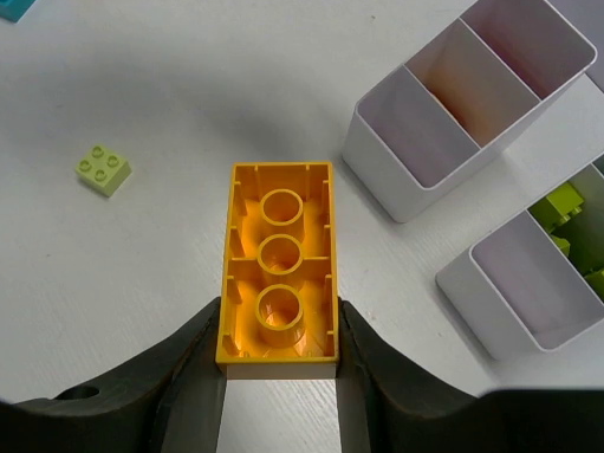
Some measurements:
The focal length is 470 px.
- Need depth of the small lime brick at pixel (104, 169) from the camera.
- Approximately 38.8cm.
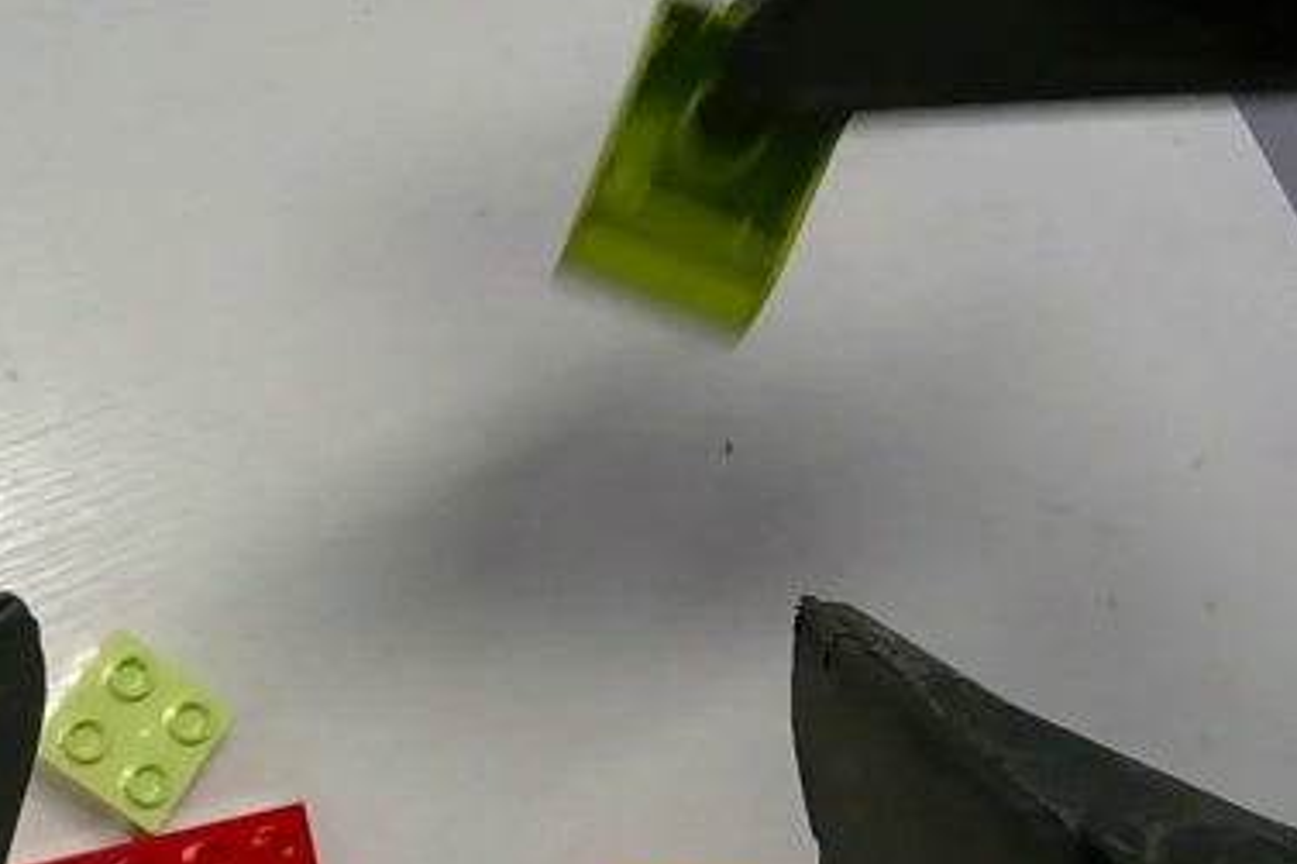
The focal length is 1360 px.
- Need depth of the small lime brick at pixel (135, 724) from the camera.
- Approximately 28.4cm.
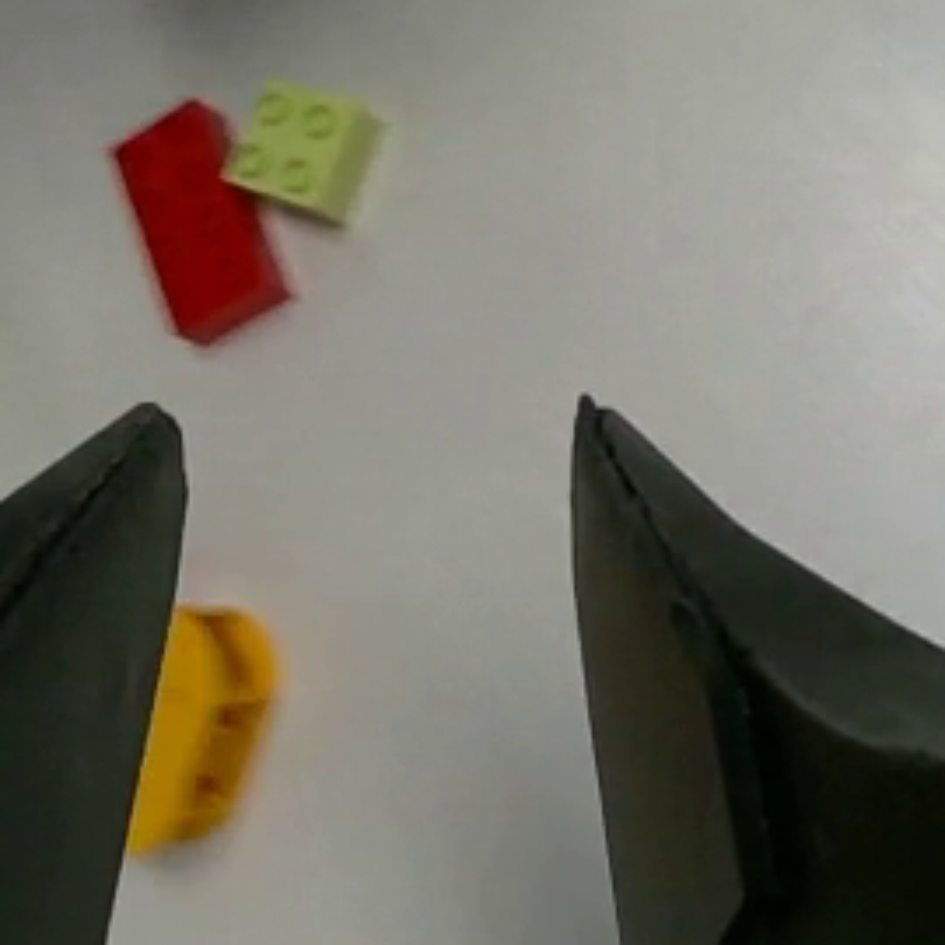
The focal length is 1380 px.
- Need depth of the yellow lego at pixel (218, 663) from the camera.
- Approximately 34.4cm.
